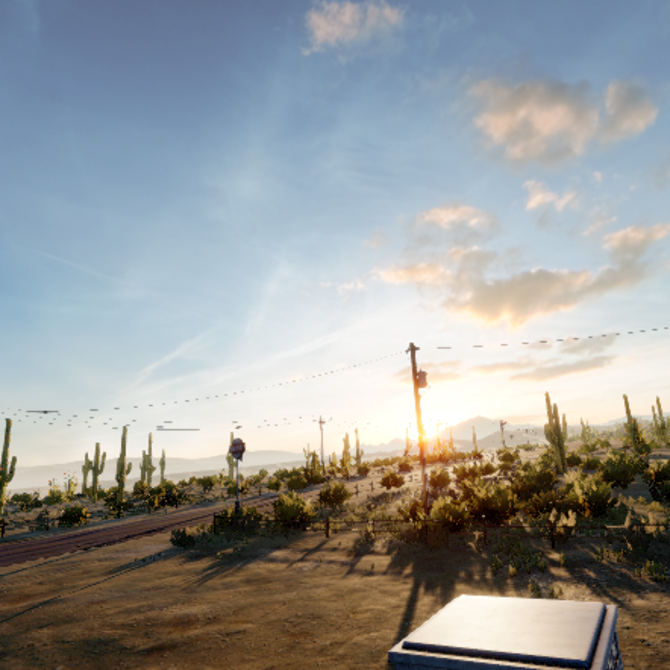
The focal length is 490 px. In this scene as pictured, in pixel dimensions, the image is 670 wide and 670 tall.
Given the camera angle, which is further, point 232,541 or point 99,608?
point 232,541

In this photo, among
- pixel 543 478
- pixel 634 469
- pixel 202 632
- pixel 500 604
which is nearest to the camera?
pixel 500 604

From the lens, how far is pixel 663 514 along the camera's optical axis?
20075 mm

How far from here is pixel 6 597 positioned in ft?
53.2

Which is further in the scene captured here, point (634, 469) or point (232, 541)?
point (634, 469)

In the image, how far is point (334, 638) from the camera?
9997mm

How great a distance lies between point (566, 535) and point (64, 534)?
29.4 m

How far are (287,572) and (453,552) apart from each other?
583 centimetres

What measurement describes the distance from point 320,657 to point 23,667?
6003 millimetres

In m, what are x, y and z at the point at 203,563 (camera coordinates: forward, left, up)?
(18.72, 4.73, -8.68)

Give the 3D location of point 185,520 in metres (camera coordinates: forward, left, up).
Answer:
(32.51, 9.34, -12.25)

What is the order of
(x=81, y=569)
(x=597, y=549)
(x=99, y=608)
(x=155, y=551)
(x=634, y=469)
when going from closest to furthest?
1. (x=99, y=608)
2. (x=597, y=549)
3. (x=81, y=569)
4. (x=155, y=551)
5. (x=634, y=469)

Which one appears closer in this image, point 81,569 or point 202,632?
point 202,632

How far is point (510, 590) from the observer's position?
39.2 ft

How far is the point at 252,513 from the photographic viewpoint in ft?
89.2

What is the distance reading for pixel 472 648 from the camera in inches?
91.0

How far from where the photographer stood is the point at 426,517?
19908mm

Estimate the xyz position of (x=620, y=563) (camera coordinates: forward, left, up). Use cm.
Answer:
(1340, -854, -688)

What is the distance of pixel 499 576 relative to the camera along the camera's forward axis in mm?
13303

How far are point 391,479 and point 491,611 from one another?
136ft

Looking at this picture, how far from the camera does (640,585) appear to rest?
11.2 m

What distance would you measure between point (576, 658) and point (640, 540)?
16.5 meters

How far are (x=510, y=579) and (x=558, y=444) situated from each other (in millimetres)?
37944
